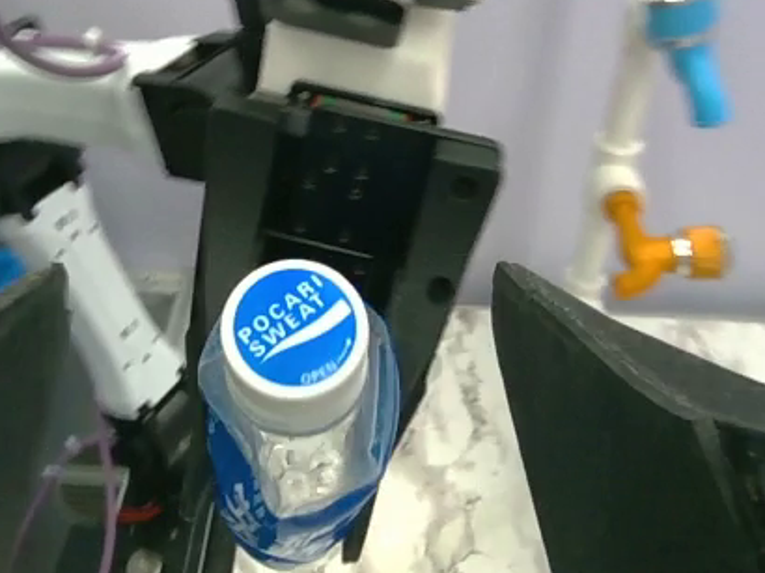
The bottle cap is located 12 mm from the end effector's fingertips.
